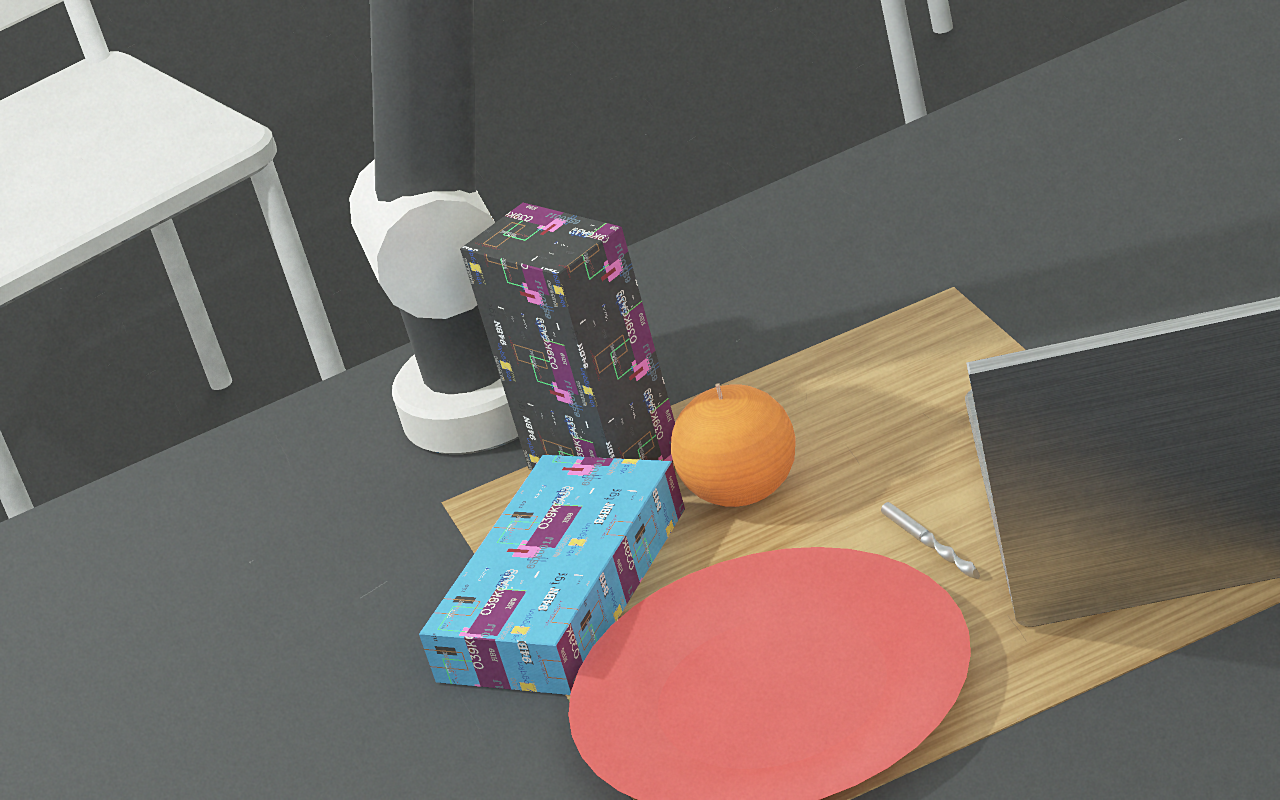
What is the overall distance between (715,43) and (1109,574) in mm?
2483

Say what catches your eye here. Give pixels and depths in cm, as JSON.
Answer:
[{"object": "plate", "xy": [770, 678], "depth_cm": 150.5}]

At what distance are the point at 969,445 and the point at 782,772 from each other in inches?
12.03

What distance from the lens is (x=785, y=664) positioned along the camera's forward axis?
4.962 ft

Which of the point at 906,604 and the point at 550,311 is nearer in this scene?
the point at 906,604

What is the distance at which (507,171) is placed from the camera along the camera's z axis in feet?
12.099

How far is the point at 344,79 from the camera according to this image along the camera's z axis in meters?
4.064

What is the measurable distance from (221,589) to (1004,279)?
0.552m

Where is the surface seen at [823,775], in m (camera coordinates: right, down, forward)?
(0.096, 0.196, 1.415)

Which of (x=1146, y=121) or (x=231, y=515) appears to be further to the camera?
(x=1146, y=121)

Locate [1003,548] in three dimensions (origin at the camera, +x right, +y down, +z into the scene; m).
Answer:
(0.193, 0.079, 1.440)

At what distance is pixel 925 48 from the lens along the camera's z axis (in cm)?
370.3

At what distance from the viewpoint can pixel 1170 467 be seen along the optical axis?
55.19 inches

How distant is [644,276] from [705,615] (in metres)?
0.420

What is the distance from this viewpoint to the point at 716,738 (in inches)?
58.00

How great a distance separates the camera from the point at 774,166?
352.3cm

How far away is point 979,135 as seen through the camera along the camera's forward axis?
6.484 ft

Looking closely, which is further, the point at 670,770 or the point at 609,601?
the point at 609,601
